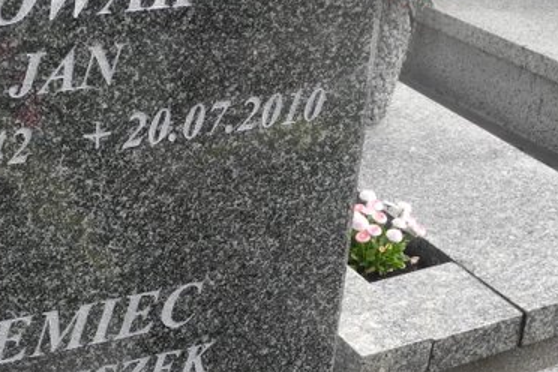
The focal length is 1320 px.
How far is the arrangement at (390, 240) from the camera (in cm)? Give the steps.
Opposite edges: (371, 190), (371, 280)
Actual span ≈ 17.0 cm
Span in pixels = 280 − 190 = 90 px
Depth = focal length × actual span ÷ span in pixels = 1320 × 17.0 ÷ 90 = 249.3 cm
